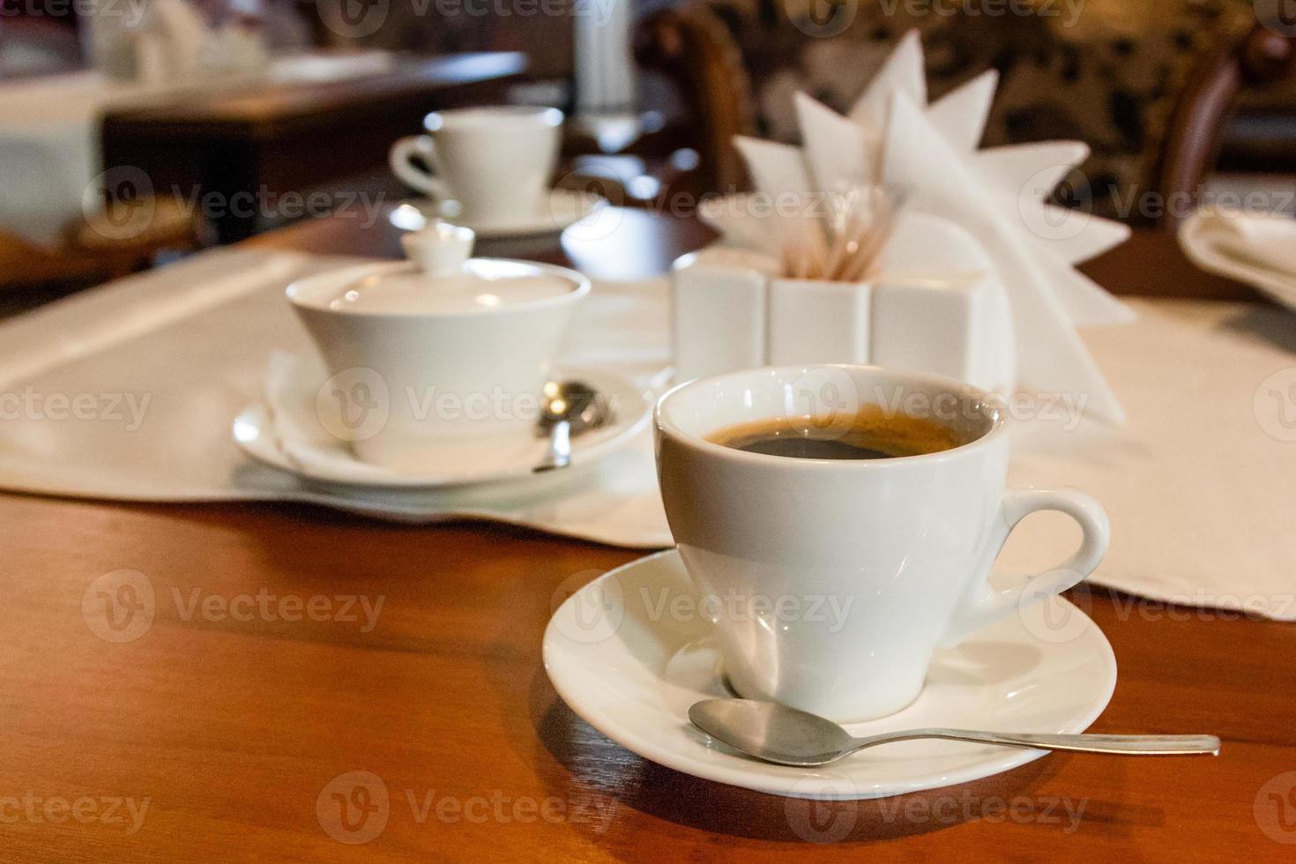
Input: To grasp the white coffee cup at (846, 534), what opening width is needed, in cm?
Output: 8.7 cm.
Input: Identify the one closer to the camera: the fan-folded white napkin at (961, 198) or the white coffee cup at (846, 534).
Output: The white coffee cup.
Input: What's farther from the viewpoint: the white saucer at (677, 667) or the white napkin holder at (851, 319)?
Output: The white napkin holder.
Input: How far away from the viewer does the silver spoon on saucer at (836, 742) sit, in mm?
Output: 441 mm.
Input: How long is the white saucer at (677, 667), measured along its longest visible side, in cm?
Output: 14.3 cm.
